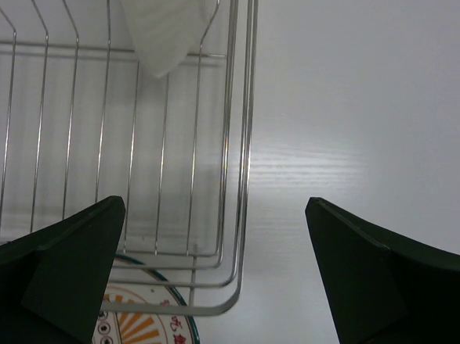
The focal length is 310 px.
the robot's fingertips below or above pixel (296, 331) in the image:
above
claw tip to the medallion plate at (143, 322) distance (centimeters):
22.0
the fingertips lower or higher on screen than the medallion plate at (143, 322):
higher
